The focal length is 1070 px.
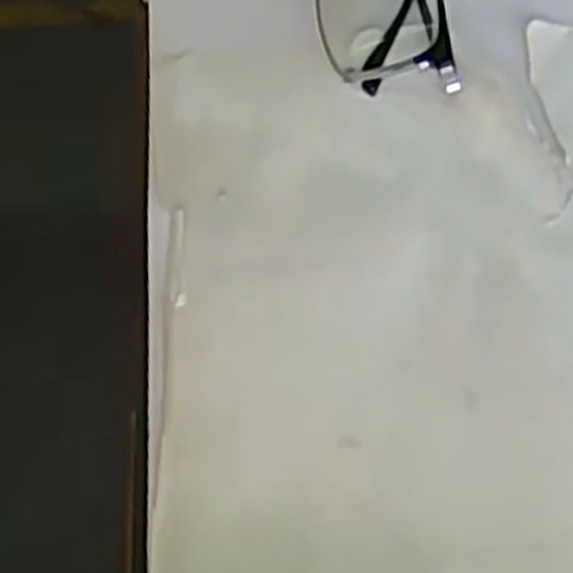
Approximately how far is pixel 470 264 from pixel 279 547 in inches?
3.89

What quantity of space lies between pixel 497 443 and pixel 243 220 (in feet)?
0.325

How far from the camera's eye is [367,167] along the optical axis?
33.7 centimetres

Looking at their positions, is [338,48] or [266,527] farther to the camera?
[338,48]

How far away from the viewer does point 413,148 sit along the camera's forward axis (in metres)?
0.337

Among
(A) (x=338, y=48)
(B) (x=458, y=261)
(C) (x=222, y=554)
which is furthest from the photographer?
(A) (x=338, y=48)

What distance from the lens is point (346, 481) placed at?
29.1cm

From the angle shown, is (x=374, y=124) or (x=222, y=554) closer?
(x=222, y=554)

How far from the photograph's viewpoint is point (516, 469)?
287 mm

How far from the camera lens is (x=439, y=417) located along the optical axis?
0.968 feet

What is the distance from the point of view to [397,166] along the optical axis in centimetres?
33.5

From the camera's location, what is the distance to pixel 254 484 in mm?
291

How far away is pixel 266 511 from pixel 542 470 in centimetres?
7.2

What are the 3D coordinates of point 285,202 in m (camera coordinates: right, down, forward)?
(0.000, -0.026, 0.330)

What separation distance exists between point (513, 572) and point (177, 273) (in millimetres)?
123

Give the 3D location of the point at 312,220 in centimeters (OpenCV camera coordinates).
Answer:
(0.8, -2.0, 32.7)

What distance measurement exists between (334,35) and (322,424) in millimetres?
135

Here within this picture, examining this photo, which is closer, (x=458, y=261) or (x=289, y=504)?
(x=289, y=504)

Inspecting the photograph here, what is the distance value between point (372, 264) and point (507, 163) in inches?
2.08

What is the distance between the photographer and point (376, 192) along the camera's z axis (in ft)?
1.090

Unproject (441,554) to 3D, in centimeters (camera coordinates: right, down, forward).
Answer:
(3.9, 6.8, 28.1)

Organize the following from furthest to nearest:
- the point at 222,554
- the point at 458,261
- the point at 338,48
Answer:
1. the point at 338,48
2. the point at 458,261
3. the point at 222,554

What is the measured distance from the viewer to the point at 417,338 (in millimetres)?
307
